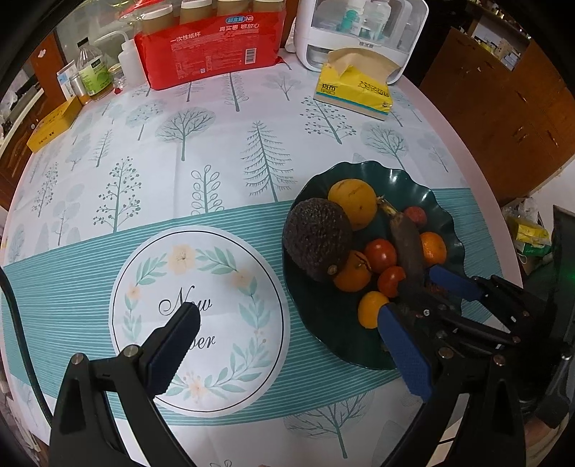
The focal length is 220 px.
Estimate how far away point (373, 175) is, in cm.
25.3
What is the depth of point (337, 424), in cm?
16.8
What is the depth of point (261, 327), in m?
0.200
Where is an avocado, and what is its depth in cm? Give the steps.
Position in the image: (316, 237)
Edge pixels: (292, 209), (345, 262)
Span in pixels = √((345 − 292)² + (262 − 209)²) = 75 px
Real span ≈ 6.1 cm
Depth = focal length × real span ÷ span in pixels = 220 × 6.1 ÷ 75 = 17.9 cm
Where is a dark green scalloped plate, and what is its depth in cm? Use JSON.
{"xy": [328, 311], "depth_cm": 19.6}
